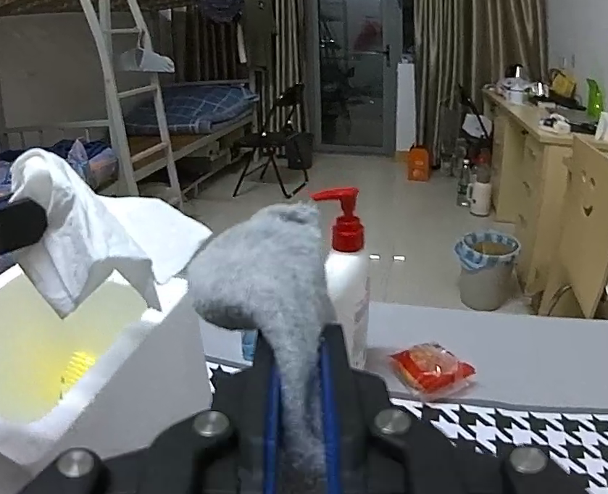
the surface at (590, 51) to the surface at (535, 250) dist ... 1.474 m.
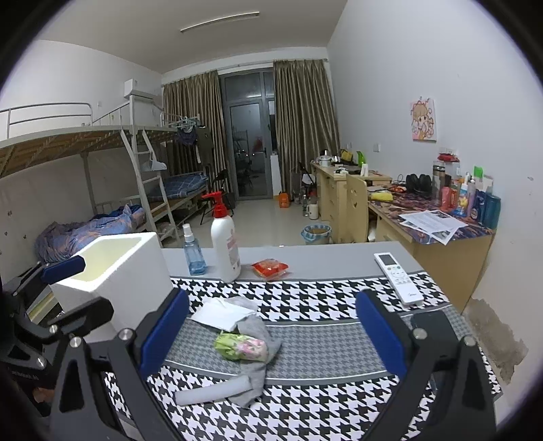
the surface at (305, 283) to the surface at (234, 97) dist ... 4.114 m.
